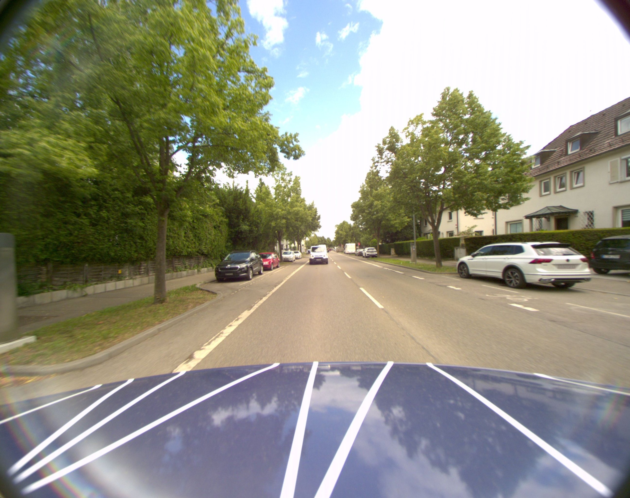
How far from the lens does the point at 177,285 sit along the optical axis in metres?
10.6

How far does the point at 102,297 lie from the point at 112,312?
3.16 meters

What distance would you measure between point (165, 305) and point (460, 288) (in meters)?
10.3

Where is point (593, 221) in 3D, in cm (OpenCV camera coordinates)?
(1790, -191, 1429)

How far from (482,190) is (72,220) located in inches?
661

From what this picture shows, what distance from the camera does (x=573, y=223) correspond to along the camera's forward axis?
50.8 ft

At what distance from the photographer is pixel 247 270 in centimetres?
1165

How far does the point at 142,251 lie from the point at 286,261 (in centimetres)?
1992

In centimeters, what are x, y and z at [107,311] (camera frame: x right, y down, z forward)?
(-597, 172, 632)

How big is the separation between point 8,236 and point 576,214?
1083 inches

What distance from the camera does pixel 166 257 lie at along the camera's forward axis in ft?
37.2

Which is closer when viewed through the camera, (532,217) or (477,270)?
(477,270)

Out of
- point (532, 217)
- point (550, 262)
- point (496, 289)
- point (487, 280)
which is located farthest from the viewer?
point (532, 217)

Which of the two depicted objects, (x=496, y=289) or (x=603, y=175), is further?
(x=603, y=175)

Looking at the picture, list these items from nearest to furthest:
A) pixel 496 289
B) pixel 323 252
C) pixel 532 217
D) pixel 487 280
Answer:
pixel 496 289 < pixel 487 280 < pixel 532 217 < pixel 323 252

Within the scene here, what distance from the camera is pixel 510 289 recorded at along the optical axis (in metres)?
7.96

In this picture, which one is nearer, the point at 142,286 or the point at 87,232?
the point at 87,232

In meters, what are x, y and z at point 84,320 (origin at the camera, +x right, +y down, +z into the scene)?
(-5.75, 1.70, 5.49)

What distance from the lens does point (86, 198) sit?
7418 millimetres

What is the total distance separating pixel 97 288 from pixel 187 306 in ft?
15.1

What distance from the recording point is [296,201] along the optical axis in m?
23.9

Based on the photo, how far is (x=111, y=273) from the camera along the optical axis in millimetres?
8799

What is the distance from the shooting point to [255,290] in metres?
9.41
